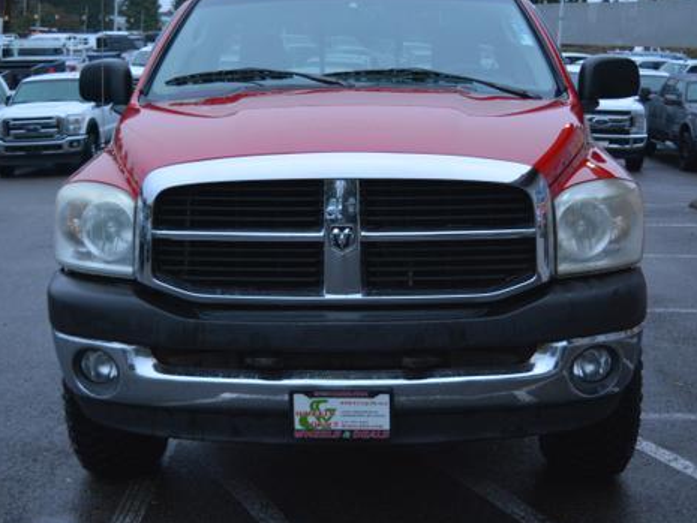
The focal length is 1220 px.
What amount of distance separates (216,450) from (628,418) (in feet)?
6.31

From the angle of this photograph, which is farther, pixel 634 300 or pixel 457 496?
pixel 457 496

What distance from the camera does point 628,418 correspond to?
473 cm

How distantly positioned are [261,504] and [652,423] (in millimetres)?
2233

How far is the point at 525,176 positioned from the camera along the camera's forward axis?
13.4ft

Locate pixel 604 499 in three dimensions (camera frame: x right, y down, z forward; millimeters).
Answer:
(1037, 965, 4944)

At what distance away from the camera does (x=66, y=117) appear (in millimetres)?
21318

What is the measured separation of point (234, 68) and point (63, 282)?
5.15 feet

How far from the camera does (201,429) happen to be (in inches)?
163

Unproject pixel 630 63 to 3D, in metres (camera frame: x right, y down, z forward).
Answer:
(1.36, -0.95, 5.88)

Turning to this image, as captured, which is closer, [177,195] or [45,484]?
[177,195]

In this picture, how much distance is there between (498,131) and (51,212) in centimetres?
1255

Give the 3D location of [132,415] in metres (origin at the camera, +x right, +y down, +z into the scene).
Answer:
(-0.75, 0.53, 4.22)

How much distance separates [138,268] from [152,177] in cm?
31

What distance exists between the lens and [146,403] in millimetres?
4135

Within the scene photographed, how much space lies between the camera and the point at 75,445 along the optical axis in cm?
494

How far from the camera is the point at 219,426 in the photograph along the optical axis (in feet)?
13.5

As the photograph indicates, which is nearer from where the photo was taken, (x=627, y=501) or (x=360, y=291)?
(x=360, y=291)

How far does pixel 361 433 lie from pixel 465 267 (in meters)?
0.66

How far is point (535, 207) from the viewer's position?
407 centimetres

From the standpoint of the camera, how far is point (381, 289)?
410cm
